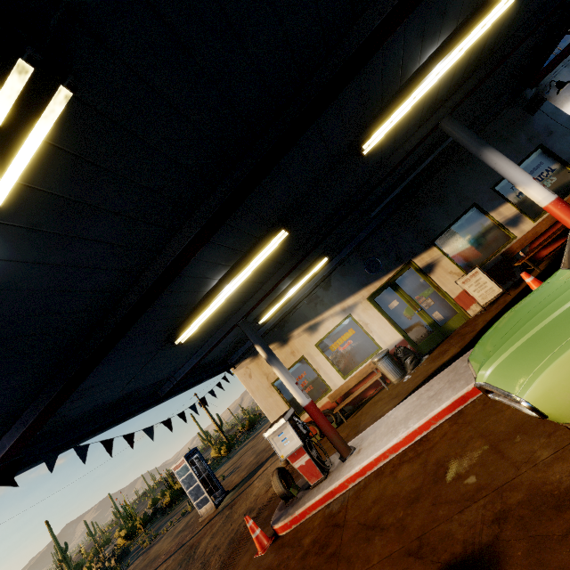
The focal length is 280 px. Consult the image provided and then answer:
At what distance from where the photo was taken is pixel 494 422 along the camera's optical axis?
3.99m

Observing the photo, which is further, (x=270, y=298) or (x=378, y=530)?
(x=270, y=298)

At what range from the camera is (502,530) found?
266 centimetres

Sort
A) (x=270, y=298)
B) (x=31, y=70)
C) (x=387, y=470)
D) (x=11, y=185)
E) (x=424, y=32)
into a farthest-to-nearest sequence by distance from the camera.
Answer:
(x=270, y=298)
(x=387, y=470)
(x=424, y=32)
(x=11, y=185)
(x=31, y=70)

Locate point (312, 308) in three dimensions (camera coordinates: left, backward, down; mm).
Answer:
(-993, -10414, 862)

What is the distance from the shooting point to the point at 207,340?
7.27m

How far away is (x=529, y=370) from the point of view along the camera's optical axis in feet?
8.88

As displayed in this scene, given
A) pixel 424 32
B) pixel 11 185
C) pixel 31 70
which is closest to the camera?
pixel 31 70

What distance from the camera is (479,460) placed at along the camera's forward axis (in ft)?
11.9

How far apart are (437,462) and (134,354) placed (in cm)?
515

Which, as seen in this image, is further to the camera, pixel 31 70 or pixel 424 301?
pixel 424 301

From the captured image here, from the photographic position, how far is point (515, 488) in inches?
115

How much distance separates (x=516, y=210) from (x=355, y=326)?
5.93 meters

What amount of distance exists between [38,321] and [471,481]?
16.8 feet

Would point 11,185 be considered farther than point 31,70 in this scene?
Yes

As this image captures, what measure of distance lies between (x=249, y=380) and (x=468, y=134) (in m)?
10.00

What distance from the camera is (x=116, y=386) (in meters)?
5.49

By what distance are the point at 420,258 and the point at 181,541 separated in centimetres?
1556

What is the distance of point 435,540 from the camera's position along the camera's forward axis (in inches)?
122

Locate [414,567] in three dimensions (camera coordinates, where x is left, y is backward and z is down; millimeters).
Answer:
(-1369, -3010, 2986)

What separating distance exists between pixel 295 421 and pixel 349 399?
3.40 metres

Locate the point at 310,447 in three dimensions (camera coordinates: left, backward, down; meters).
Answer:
(-0.58, -6.46, 3.68)

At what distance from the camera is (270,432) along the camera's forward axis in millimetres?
6445
